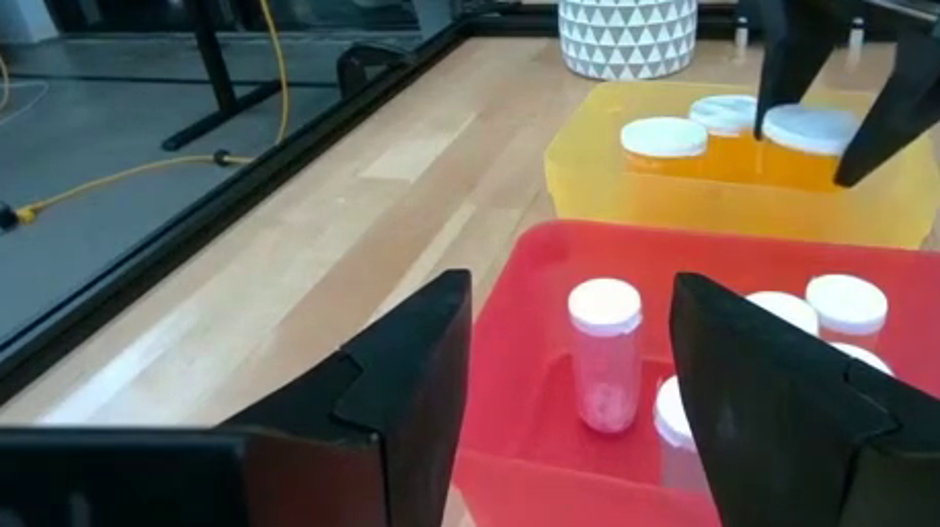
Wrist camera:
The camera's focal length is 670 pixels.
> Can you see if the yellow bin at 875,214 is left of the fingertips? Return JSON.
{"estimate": false}
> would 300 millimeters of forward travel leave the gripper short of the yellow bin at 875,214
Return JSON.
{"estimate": false}
